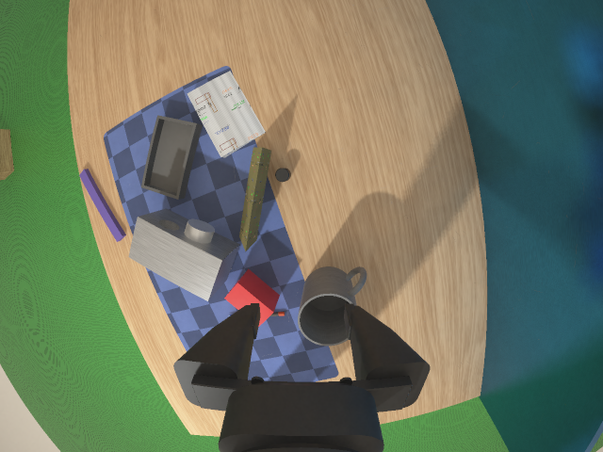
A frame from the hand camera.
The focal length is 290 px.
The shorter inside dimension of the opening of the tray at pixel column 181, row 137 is 7.2cm.
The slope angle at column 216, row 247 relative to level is 90 degrees.
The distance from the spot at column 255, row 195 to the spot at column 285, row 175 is 5.8cm.
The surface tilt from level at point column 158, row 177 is 0 degrees.
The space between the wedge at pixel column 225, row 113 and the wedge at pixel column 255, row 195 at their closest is 1.1cm.
